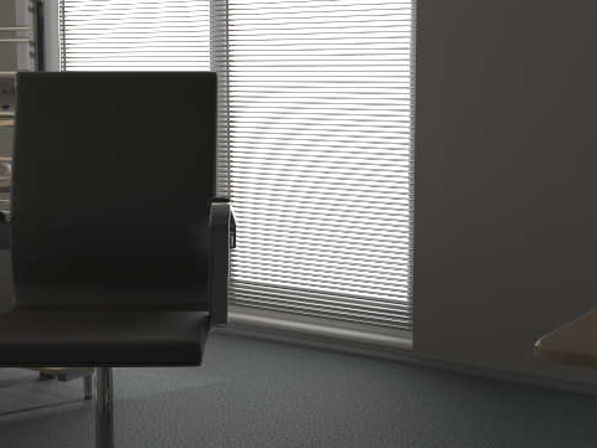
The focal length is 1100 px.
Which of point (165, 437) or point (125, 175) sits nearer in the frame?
point (125, 175)

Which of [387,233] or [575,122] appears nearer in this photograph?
[575,122]

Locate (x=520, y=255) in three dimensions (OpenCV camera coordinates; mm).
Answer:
(743, 103, 3688)

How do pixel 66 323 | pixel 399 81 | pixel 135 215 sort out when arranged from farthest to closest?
pixel 399 81, pixel 135 215, pixel 66 323

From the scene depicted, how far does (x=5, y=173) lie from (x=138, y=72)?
86cm

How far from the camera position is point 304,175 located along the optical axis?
4.21 metres

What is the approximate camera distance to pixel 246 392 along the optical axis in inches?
142

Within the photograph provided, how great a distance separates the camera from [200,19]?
4.55 meters

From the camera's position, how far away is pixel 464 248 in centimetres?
380

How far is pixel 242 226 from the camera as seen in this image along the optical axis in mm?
4404

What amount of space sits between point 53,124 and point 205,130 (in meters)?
0.36

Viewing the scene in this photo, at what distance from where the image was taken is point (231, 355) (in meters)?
4.08

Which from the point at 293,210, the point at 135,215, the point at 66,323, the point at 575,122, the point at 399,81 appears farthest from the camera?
the point at 293,210

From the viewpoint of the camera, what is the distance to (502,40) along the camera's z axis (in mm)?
3634

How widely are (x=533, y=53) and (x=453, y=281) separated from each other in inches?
32.6

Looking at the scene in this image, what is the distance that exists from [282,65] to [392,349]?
1156mm

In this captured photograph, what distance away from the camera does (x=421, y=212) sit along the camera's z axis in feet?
12.7

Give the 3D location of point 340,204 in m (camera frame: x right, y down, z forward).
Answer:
(0.16, -0.08, 4.14)

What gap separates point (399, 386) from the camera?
12.1 feet

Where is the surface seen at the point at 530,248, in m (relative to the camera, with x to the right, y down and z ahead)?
(0.77, 0.08, 3.67)

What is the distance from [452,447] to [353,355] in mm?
1012

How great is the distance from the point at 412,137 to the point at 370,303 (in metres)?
0.65

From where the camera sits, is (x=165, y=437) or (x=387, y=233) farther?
(x=387, y=233)
